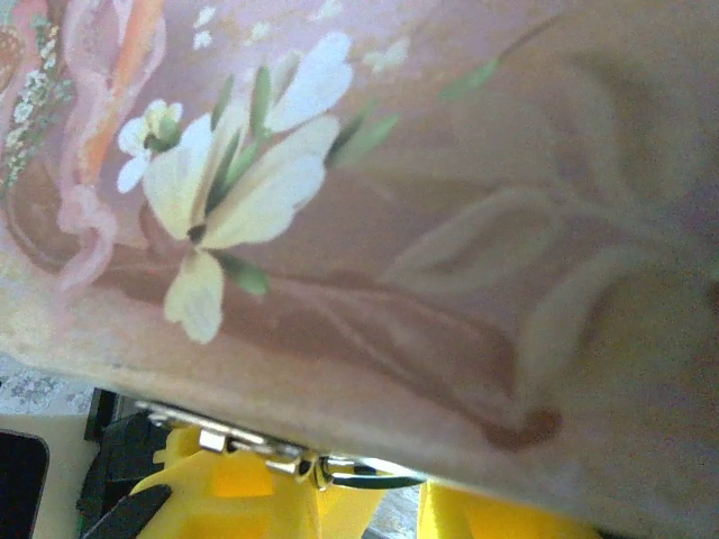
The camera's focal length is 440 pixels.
<question>the spot at pixel 176,503 or the spot at pixel 80,445 nearer to camera
(a) the spot at pixel 80,445 (b) the spot at pixel 176,503</question>
<answer>(b)</answer>
<question>I'd like the distance from the camera to the spot at pixel 119,446.
(a) 20.5 in (b) 10.4 in (c) 5.3 in (d) 40.1 in</question>
<answer>(c)</answer>
<question>Work out how far the spot at pixel 62,464 is from the camera's viewpoint.
(a) 23.2 in (b) 4.9 in (c) 50.5 in (d) 10.7 in</question>
<answer>(b)</answer>
<question>Find the distance between the spot at pixel 49,512 and the camera.
(a) 4.6 in (b) 12.8 in (c) 7.7 in (d) 2.8 in</question>
<answer>(a)</answer>
<question>Checking: how far is the spot at pixel 111,456 from my camera right now?
(a) 8.4 in (b) 5.3 in</question>
<answer>(b)</answer>
<question>Would you say the spot at pixel 355,512 lies more than 1.9 in from where the camera is?
(a) Yes (b) No</question>
<answer>(a)</answer>
